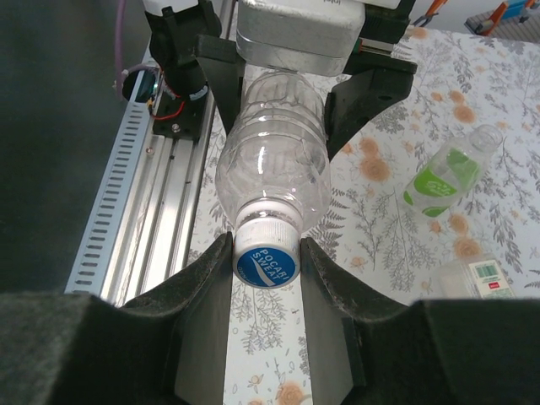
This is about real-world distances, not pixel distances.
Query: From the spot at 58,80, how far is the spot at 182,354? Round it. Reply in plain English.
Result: About 61 centimeters apart.
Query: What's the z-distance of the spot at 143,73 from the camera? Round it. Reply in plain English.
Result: It's about 55 centimeters away.
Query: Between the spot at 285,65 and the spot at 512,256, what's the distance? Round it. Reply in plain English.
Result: Roughly 49 centimeters in a straight line.
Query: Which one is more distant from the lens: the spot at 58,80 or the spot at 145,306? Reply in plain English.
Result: The spot at 58,80 lies farther out.
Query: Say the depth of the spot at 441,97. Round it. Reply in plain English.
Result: It's roughly 59 centimeters from the lens.
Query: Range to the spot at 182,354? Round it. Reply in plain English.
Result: Depth: 6 centimeters.
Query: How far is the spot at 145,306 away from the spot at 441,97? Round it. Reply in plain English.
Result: Best guess: 66 centimeters.
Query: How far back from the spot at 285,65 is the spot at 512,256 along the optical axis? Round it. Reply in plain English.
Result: It's 34 centimeters farther away.
